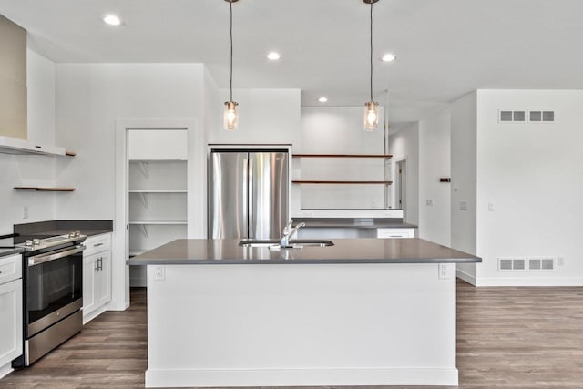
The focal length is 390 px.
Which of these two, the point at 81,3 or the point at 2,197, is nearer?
the point at 81,3

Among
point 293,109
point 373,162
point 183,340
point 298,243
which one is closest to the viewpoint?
point 183,340

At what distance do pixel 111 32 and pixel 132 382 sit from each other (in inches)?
110

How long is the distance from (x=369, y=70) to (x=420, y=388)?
3226mm

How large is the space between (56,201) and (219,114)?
216cm

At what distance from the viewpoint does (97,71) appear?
415 cm

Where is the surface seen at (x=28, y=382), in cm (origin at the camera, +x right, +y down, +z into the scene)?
(-174, 124, 258)

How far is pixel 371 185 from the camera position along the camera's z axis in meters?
6.21

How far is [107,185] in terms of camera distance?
163 inches

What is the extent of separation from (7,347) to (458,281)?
531 cm

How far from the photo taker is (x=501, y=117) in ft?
17.3

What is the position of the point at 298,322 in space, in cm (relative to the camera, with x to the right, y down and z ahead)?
(4, 84, 254)

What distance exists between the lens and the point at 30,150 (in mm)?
3217

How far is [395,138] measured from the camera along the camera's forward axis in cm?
935

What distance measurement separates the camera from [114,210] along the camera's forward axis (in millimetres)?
4141

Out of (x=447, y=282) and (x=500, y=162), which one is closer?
(x=447, y=282)

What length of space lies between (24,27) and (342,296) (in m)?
3.36

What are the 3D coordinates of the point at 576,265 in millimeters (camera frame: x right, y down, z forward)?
(3864, 965, 5289)

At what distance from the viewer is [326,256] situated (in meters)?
2.41

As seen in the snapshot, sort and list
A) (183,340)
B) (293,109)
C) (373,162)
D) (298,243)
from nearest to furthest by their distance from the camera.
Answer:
(183,340) < (298,243) < (293,109) < (373,162)

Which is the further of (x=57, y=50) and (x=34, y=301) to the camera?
(x=57, y=50)

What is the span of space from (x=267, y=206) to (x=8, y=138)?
2.48 m

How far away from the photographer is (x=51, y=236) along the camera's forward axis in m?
3.38
